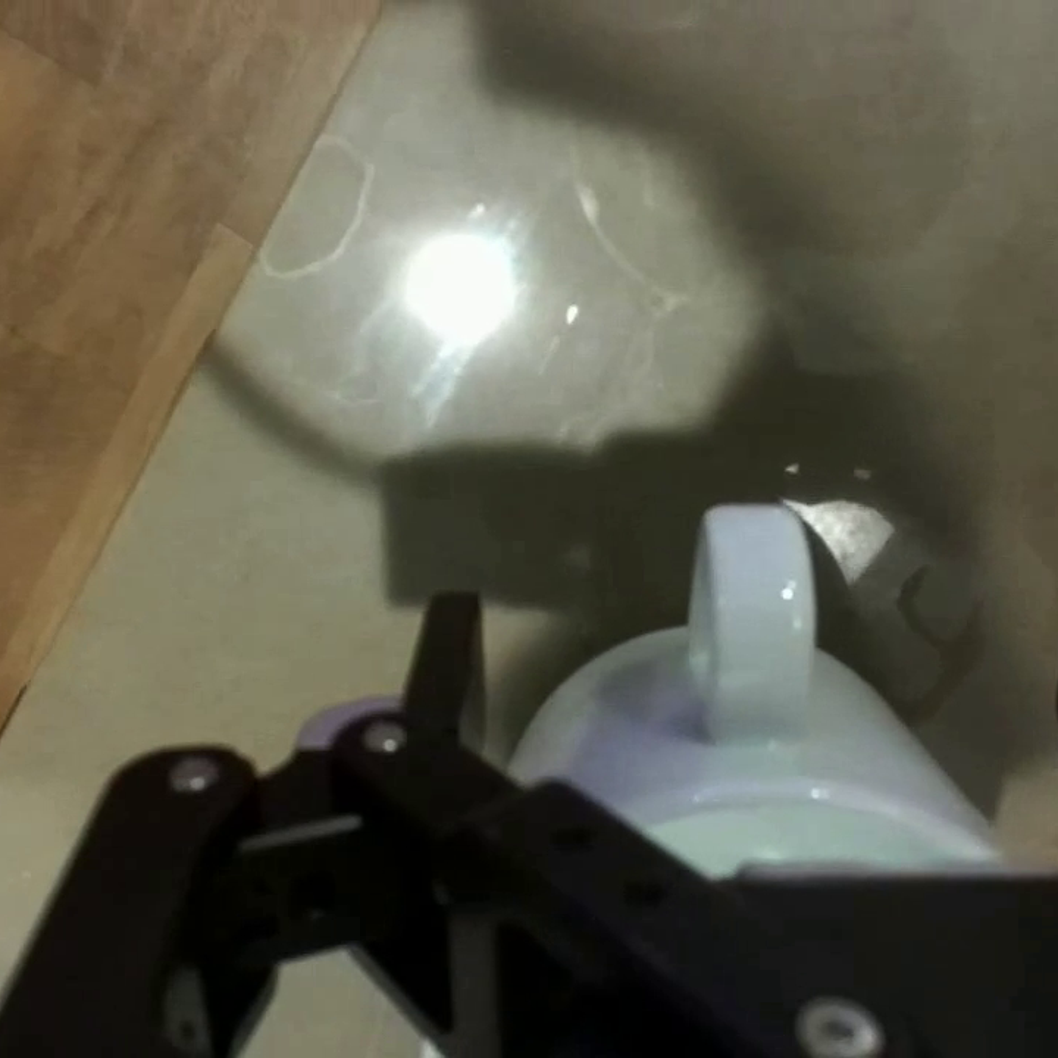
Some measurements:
### Would a person facing the camera see the white cup to the right of the strong glare?
1) yes 2) no
2) no

### If the arm on the image's right takes whichever of the two is further right, which does it take, the strong glare or the white cup?
1) the white cup 2) the strong glare
1) the white cup

### Which is nearer to bumping into the top border of the picture: the white cup or the strong glare?
1) the white cup 2) the strong glare
2) the strong glare

